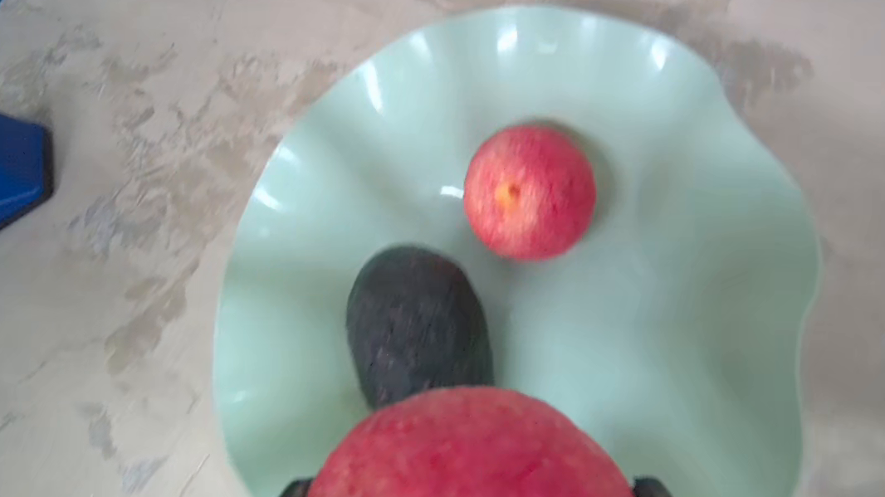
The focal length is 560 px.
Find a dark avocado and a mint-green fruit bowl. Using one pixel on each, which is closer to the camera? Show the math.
Dark avocado: at (413, 317), depth ≈ 21.4 cm
Mint-green fruit bowl: at (645, 330), depth ≈ 23.8 cm
Depths: 21.4 < 23.8
Closer to the camera: dark avocado
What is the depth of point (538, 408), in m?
0.087
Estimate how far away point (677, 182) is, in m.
0.225
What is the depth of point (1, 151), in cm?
36.6
